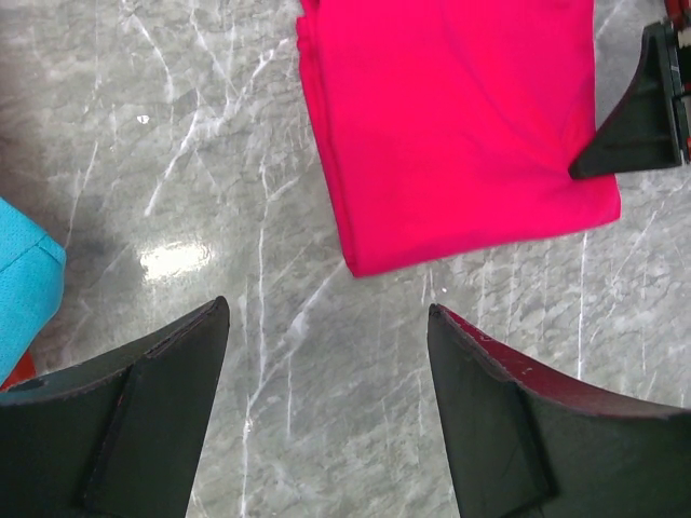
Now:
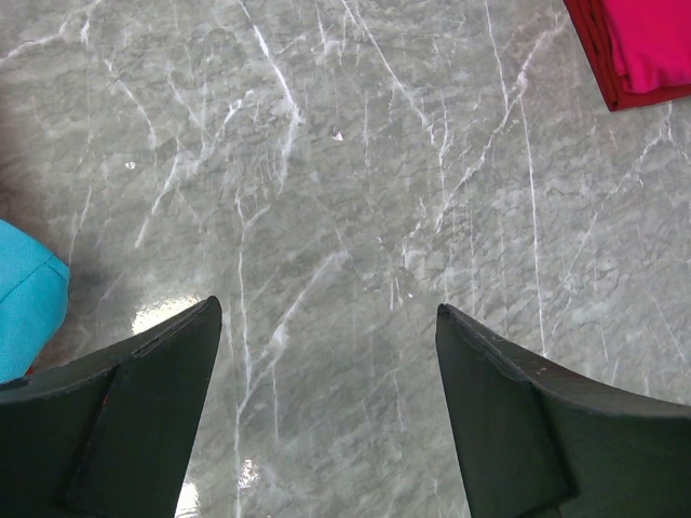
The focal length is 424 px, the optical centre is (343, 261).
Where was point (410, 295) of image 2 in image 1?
[444, 289]
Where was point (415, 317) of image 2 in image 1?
hidden
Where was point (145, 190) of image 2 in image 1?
[158, 149]
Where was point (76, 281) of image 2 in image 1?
[77, 248]
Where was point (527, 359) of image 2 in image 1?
on the gripper
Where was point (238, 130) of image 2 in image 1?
[267, 86]
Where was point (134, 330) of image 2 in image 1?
[140, 310]
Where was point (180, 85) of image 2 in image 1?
[205, 27]
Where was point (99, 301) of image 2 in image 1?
[103, 274]
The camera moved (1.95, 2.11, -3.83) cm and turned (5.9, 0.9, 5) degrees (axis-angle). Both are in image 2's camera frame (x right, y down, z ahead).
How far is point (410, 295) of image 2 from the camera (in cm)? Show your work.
Same point in image 1: (444, 289)
Lens distortion: small
With the camera's turn undone = (444, 289) rotated by (-5.9, -0.9, -5) degrees = (442, 324)
Parallax in x = 442 − 410 = 32 px
Pixels from centre = 442 − 343 = 99 px
Depth = (focal length × move right − pixels from centre × move ahead) / parallax = (424 × 1.95 − 99 × (-3.83)) / 32 = (826.8 − (-379.17)) / 32 = 1205.97 / 32 = 37.7 cm
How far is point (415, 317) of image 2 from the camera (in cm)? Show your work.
Same point in image 1: hidden, so can't triangulate
Estimated depth ≈ 37.6 cm
